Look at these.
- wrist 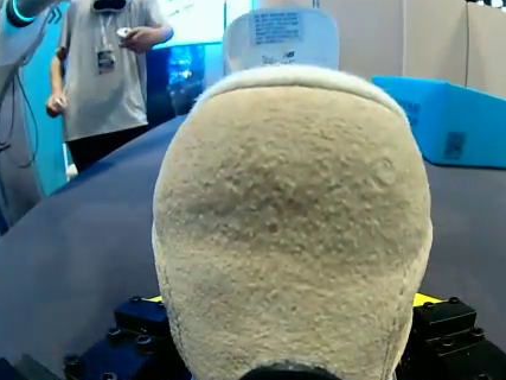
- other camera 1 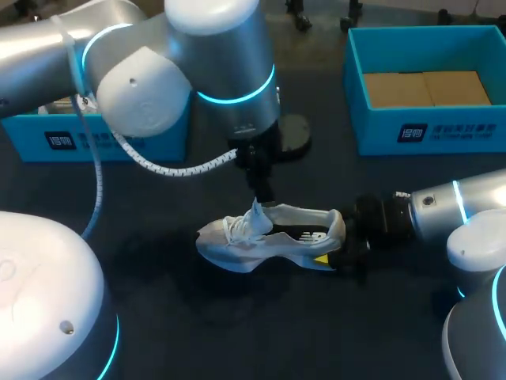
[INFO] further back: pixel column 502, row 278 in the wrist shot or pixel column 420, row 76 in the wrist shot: Pixel column 420, row 76 in the wrist shot.
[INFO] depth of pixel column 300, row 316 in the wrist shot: 0.05 m.
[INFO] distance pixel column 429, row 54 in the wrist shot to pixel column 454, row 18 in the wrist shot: 0.53 m.
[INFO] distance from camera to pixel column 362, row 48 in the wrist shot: 1.50 m.
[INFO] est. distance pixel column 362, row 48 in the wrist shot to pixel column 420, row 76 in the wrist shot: 0.49 m.
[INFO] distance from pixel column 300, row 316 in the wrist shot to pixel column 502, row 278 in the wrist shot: 0.19 m.
